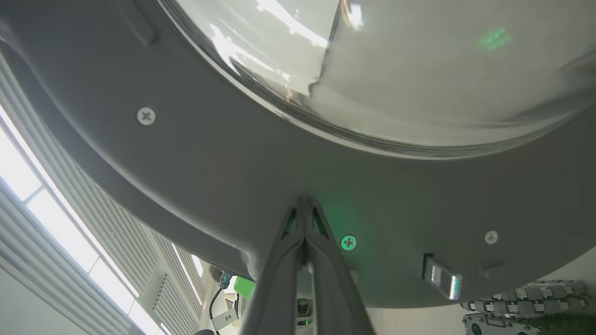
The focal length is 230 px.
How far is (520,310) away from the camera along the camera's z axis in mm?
284

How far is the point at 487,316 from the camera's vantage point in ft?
1.04

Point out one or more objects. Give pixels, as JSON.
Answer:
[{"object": "metal latch", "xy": [440, 278]}]

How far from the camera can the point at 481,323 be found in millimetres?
319

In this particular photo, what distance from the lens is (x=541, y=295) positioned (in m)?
0.28
